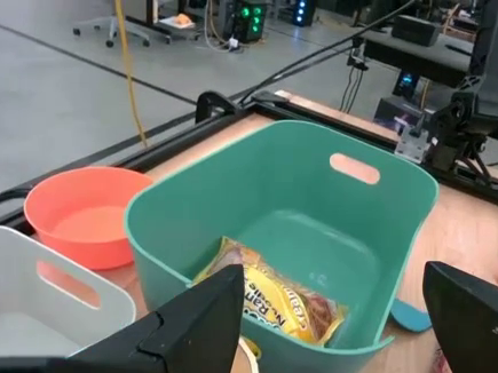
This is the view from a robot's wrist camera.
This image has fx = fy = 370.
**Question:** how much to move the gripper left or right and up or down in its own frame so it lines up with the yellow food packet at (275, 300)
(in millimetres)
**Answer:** left 26mm, down 102mm

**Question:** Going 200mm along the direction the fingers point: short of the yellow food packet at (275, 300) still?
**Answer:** no

